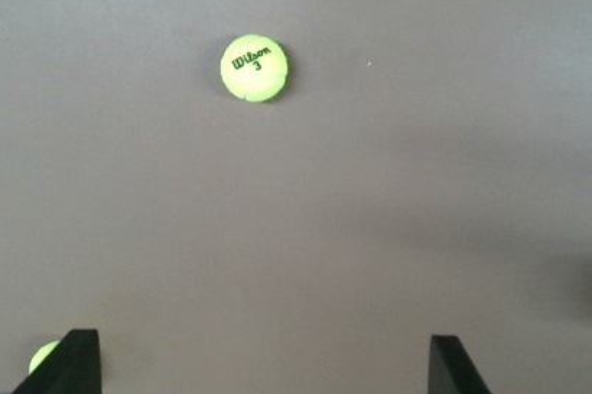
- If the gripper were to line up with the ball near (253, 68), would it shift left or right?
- I'd say left.
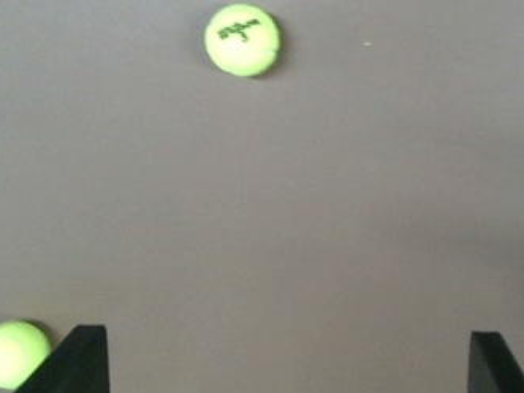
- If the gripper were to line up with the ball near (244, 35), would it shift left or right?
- I'd say left.
